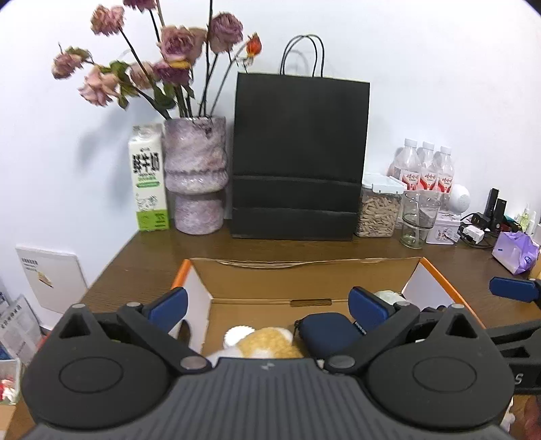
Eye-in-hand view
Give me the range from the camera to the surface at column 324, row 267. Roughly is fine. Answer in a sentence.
The surface at column 324, row 267 sits 12 in from the camera.
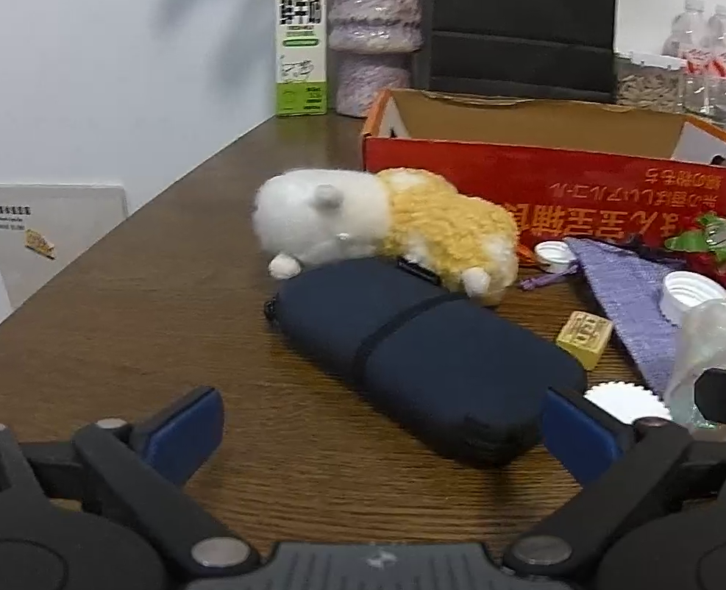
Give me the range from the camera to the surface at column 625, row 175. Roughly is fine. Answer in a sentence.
The surface at column 625, row 175 sits 12 in from the camera.
